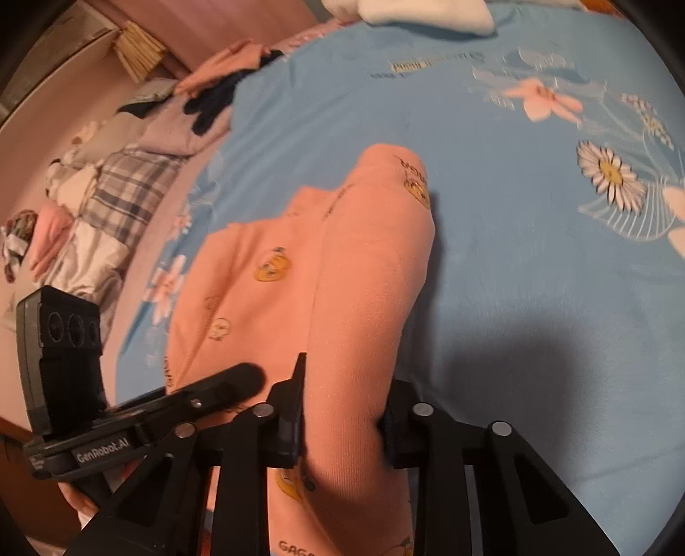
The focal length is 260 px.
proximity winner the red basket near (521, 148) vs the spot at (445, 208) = Not in view.
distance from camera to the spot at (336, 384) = 7.9 cm.
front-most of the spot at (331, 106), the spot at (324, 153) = The spot at (324, 153).
